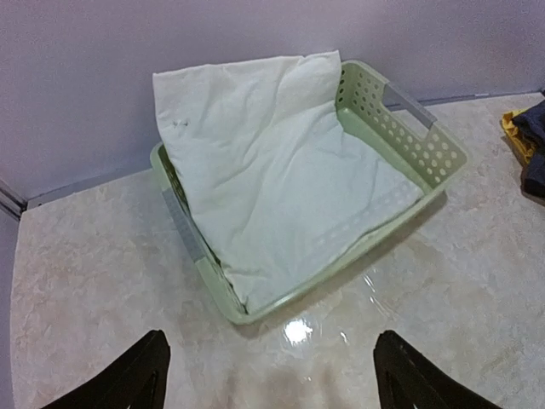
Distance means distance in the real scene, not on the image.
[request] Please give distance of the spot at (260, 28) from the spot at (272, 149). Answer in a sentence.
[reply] The 3D distance between the spot at (260, 28) and the spot at (272, 149) comes to 14.3cm.
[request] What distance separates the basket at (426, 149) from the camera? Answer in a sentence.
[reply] The range from the camera to the basket at (426, 149) is 31.2cm.
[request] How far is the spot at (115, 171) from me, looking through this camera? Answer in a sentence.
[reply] Relative to the camera, the spot at (115, 171) sits at a depth of 39.2cm.
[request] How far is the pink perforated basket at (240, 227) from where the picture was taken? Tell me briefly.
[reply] I don't see a pink perforated basket.
